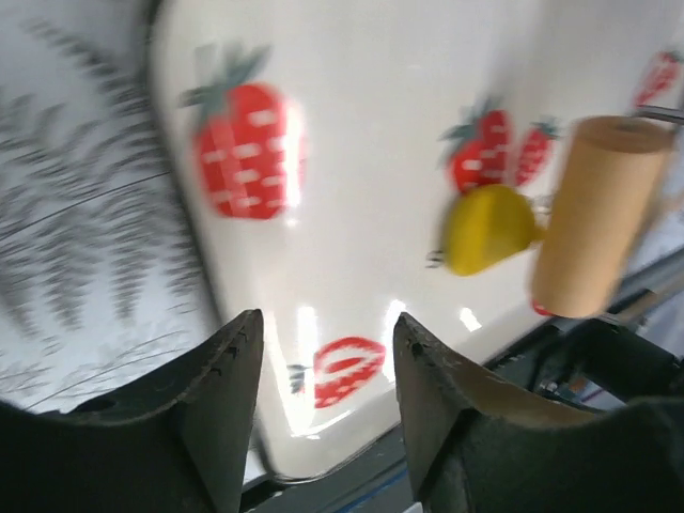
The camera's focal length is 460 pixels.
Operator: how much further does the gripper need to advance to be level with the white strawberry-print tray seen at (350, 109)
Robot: About 8.0cm.
